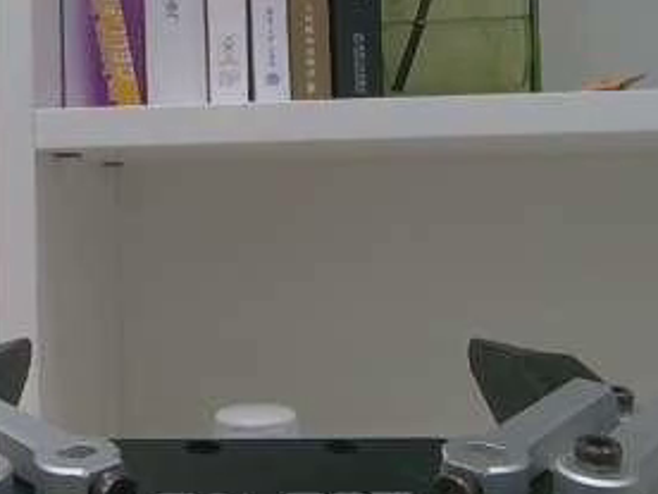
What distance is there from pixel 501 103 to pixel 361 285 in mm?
264

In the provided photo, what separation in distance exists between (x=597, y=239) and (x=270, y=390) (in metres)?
0.243

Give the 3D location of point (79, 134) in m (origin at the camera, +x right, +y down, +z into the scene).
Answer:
(-0.110, -0.049, 0.403)

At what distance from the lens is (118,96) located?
461mm

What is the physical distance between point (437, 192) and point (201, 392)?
0.211 metres

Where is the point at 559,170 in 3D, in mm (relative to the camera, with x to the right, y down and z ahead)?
(153, -53, 661)

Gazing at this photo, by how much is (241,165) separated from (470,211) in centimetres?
15.9

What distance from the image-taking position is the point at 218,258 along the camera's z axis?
647mm

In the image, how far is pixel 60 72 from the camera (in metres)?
0.451

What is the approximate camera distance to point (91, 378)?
53.8cm

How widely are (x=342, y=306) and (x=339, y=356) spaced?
0.034 meters

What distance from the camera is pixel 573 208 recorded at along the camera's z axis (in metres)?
0.663

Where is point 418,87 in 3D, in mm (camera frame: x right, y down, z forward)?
(48, -89, 529)

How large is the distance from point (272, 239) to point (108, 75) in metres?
0.218

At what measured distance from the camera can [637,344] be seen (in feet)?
2.210

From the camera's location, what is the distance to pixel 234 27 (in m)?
0.456

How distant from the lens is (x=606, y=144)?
1.689 ft

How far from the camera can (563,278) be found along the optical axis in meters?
0.667
